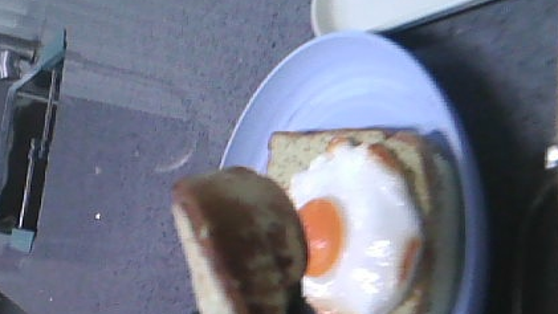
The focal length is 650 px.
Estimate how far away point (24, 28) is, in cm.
138.1
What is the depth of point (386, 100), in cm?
31.1
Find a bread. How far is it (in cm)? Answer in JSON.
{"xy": [239, 228], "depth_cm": 9.6}
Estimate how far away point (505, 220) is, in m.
0.26
